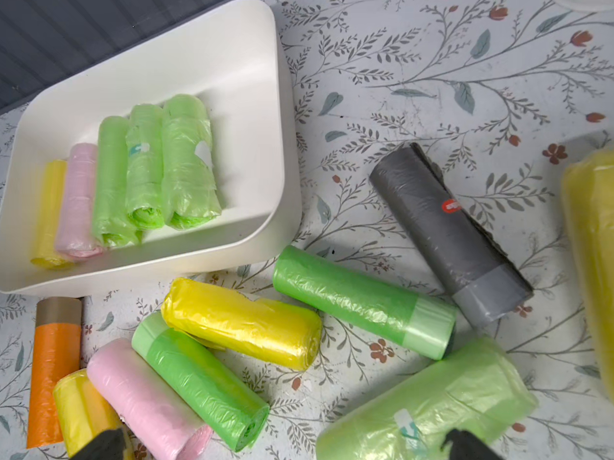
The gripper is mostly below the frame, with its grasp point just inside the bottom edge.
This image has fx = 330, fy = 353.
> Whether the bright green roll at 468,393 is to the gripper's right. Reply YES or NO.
YES
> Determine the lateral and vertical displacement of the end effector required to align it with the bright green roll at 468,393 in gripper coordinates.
11.5 cm right, then 7.8 cm down
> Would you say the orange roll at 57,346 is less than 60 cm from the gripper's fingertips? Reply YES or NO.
YES
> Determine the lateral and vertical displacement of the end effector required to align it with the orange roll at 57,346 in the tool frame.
25.9 cm left, then 15.3 cm down
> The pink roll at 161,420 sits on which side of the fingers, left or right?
Left
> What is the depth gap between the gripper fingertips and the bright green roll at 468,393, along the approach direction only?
Approximately 9.3 cm
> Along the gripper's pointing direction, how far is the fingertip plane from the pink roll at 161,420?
Approximately 13.4 cm
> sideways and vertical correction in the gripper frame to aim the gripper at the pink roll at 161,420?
11.1 cm left, then 15.2 cm down
